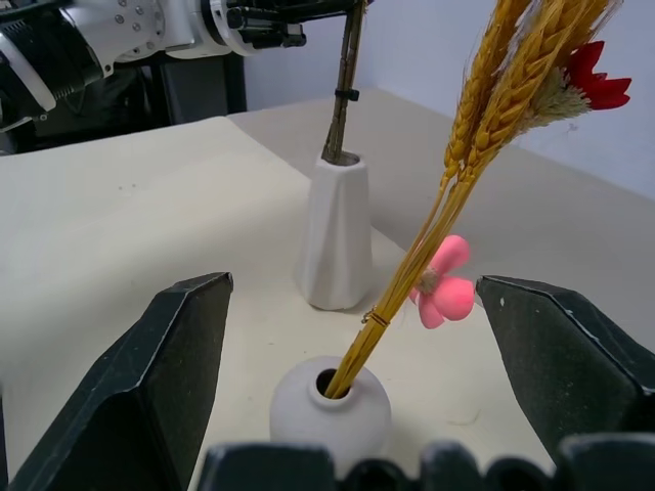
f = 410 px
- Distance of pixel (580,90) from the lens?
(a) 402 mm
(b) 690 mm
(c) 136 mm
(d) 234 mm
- c
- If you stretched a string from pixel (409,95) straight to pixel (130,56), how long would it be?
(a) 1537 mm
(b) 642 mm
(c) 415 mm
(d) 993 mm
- b
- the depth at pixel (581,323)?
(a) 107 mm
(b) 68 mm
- b
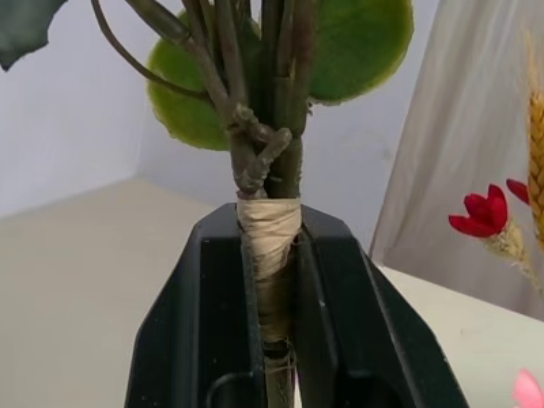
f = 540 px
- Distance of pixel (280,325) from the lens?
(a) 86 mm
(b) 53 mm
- a
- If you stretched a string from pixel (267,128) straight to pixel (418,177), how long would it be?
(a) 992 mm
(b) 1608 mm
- a
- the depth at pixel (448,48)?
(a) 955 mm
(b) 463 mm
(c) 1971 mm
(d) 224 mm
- a
